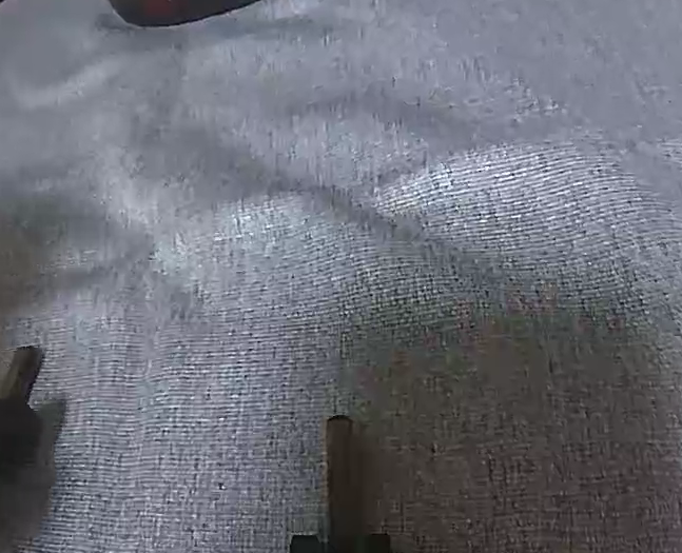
- What depth would a depth sensor at the camera report for the point at [666, 278]? Measure in cm. Leave out the unit.
= 13.5
- Going by depth from the camera, is the point at [268, 350] the nearer one relative to the point at [462, 2]? True or false?
= true
- I'd like the distance from the camera to the point at [271, 112]. Measure in cm. Leave out the unit.
= 21.1
- The point at [320, 374] or the point at [95, 251], farther from camera?
= point at [95, 251]
- Does the gap between the lens and the point at [525, 15] exceed 10 cm? True or false?
= true
- Tell me how far it is between the point at [95, 251] and the point at [320, 374]. Measure in cm. Leave out the unit.
= 9.4
